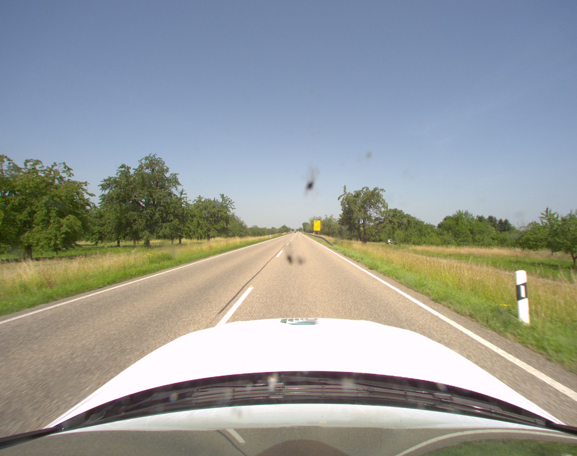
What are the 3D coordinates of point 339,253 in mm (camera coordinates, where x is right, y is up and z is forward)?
(3498, -1690, 15648)

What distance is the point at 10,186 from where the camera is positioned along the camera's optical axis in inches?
635

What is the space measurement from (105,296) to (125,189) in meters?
25.9

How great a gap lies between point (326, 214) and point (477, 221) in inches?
1977

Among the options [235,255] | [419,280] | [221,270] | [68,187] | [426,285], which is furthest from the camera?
[68,187]

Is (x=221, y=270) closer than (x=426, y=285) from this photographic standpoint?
No

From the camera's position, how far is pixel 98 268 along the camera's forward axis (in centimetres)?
965

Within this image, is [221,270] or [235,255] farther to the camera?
[235,255]

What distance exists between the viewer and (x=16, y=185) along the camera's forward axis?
51.4 ft

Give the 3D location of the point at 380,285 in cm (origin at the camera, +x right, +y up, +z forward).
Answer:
(256, -158, 629)

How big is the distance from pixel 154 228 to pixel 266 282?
2732 centimetres

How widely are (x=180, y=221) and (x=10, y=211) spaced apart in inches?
670

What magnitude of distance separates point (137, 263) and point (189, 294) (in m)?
7.78

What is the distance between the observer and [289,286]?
6350mm

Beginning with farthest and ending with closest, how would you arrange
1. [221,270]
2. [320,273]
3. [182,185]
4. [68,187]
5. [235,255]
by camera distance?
[182,185] → [68,187] → [235,255] → [221,270] → [320,273]

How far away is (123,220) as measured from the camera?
2710cm

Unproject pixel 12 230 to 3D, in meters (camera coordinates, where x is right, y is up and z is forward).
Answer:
(-17.90, -0.17, 15.70)

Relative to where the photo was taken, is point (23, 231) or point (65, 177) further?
point (65, 177)

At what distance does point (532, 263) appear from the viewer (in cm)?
1998

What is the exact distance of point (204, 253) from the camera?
1603 cm

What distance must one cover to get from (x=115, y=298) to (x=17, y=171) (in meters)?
18.2

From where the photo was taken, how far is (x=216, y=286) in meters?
6.51

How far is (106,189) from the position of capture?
26.2 meters
